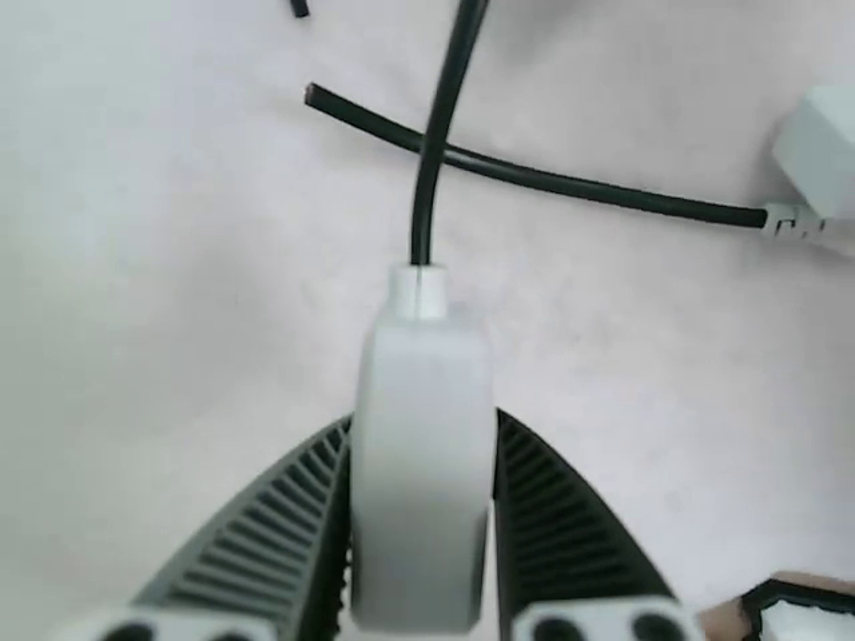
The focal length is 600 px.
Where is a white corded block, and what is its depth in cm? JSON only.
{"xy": [422, 433], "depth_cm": 10.8}
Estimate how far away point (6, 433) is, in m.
0.205
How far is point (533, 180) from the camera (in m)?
0.168
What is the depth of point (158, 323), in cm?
18.9
